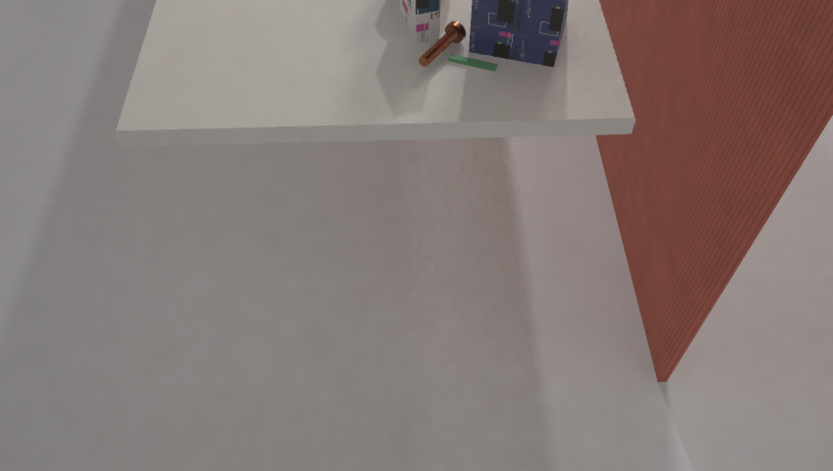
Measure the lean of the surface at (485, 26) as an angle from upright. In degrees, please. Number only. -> 0
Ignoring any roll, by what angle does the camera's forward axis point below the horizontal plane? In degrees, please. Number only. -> 53
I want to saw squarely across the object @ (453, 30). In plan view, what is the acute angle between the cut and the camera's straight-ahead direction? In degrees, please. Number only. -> 55
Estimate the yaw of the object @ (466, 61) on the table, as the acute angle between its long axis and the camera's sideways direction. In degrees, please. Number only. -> 20
